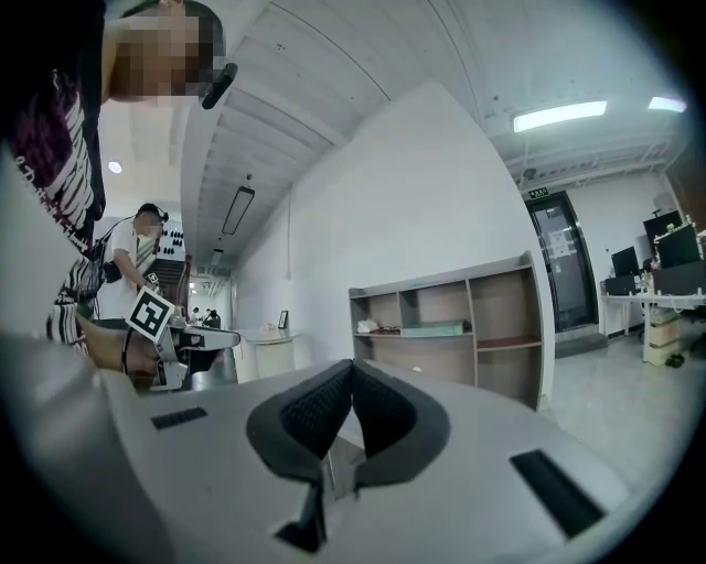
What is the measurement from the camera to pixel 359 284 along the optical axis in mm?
1084

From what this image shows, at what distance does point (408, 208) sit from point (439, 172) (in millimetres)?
271

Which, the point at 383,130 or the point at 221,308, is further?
the point at 221,308

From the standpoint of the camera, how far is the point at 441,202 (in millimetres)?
752

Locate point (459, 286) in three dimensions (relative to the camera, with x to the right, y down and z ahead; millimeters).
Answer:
(490, 30, 688)

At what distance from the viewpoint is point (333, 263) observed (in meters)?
1.264

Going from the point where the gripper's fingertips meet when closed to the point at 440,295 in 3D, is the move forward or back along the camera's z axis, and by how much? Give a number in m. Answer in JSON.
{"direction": "forward", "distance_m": 0.637}

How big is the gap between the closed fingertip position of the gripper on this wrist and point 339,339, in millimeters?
1127

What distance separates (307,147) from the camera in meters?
1.446

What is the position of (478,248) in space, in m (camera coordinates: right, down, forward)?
(0.564, -0.145, 0.638)

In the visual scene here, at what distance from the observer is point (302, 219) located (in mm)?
1639

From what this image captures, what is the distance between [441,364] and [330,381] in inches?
33.03

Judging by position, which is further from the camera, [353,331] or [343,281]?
[343,281]

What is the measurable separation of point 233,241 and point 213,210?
45.28 inches

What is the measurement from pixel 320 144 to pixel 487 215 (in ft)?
5.561

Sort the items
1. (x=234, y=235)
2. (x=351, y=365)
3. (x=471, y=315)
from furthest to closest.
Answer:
(x=234, y=235) > (x=471, y=315) > (x=351, y=365)

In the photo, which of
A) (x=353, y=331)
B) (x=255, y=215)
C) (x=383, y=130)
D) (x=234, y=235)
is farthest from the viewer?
(x=234, y=235)

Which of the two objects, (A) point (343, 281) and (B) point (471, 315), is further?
(A) point (343, 281)

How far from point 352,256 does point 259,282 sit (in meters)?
1.923

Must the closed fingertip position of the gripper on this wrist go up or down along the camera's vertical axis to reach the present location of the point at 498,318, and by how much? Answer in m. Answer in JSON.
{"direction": "down", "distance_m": 0.110}

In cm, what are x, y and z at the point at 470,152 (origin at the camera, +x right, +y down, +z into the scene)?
(62.1, -67.7, 63.7)

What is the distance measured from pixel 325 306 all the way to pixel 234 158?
1886 mm

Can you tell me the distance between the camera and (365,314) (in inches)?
39.92

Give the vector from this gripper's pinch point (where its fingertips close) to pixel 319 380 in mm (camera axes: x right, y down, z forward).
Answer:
(-11, 1, -26)

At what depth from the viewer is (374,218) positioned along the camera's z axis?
1035mm

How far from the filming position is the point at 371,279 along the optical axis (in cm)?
102.1

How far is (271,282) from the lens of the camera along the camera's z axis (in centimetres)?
205.2
